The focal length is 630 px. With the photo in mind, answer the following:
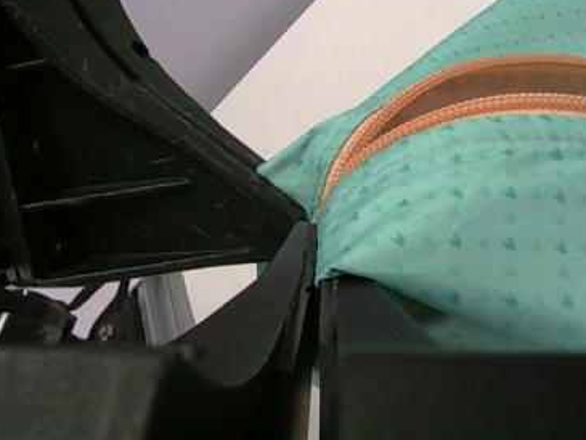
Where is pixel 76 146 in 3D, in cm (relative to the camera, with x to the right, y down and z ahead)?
(-6.2, -2.1, 18.5)

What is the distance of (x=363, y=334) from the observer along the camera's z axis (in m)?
0.084

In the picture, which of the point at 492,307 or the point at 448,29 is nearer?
the point at 492,307

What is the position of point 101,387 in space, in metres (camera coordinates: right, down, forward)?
(-0.010, 0.009, 0.034)

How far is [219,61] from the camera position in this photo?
29.43 inches

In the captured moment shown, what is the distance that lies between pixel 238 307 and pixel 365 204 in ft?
0.131

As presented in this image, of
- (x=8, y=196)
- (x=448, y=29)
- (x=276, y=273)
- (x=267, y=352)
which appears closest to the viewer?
(x=267, y=352)

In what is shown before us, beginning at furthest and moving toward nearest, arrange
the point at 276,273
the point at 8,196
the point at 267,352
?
the point at 8,196 > the point at 276,273 > the point at 267,352

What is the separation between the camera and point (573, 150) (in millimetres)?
133

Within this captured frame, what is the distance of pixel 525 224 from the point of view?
12.0 centimetres

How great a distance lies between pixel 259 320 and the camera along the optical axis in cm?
9.1

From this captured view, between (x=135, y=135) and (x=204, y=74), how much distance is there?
595 millimetres

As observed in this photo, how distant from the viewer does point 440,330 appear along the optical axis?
0.114m

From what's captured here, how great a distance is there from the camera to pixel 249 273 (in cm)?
53.6

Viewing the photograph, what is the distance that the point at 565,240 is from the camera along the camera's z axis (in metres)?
0.120

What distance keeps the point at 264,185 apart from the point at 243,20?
1.966 ft

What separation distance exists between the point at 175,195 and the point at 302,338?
0.339 feet

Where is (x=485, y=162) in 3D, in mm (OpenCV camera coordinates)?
(40, -12, 127)

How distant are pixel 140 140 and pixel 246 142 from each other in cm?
46.9

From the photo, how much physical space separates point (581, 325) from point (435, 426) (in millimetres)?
96

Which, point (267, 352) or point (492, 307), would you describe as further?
point (492, 307)

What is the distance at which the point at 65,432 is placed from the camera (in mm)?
33

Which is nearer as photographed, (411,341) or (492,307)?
(411,341)
